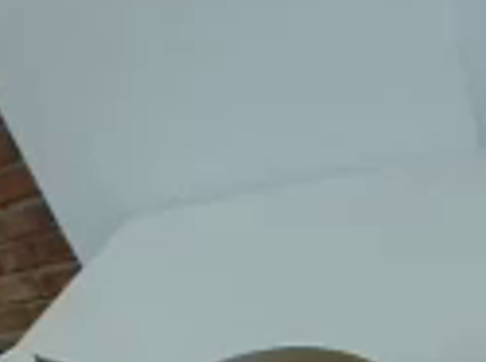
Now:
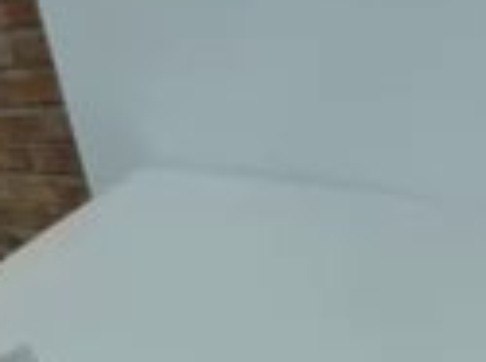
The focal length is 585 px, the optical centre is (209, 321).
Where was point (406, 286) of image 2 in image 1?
[407, 226]
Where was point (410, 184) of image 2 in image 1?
[374, 155]
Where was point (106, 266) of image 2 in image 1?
[132, 299]
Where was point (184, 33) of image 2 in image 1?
[137, 84]
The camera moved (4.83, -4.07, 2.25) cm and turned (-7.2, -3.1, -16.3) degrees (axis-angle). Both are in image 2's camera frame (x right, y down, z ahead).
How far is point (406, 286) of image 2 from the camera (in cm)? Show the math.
Same point in image 1: (407, 226)
Lens distortion: too large to triangulate
Depth ≈ 29.9 cm
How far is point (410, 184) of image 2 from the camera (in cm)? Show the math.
Same point in image 1: (374, 155)
Lens distortion: too large to triangulate
Depth ≈ 37.3 cm
